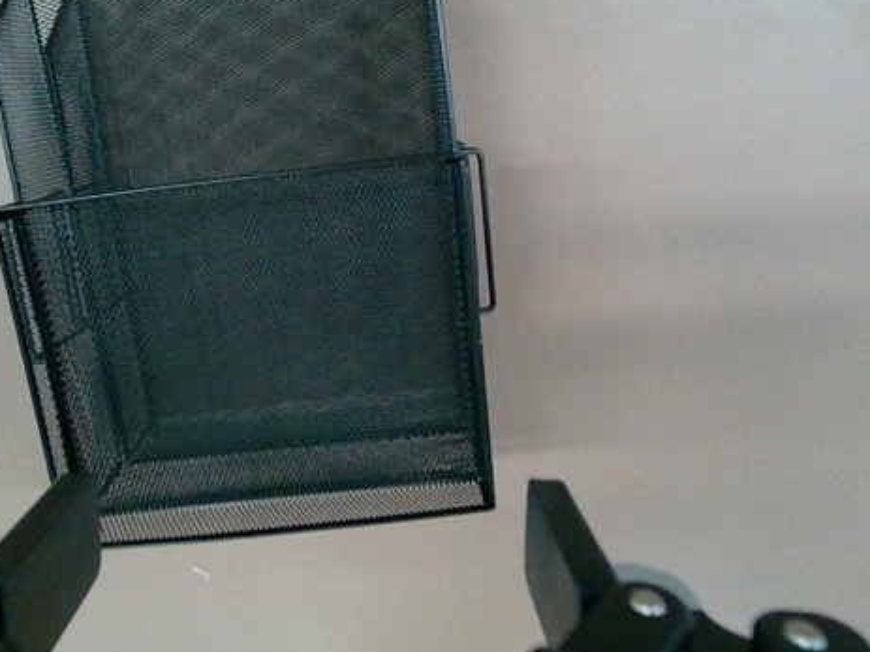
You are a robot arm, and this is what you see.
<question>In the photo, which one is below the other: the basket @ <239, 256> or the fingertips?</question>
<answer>In the photo, the fingertips are below the basket @ <239, 256>.</answer>
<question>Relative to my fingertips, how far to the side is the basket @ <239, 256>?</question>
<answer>3.1 inches to the left.</answer>
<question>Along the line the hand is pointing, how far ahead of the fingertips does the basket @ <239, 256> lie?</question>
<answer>Around 14.3 inches to go.</answer>
